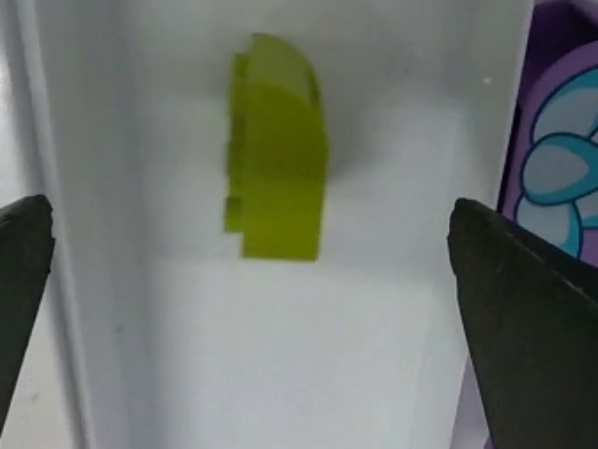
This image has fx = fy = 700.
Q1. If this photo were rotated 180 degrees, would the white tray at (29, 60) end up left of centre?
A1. no

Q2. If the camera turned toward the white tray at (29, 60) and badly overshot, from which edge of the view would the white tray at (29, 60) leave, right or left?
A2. right

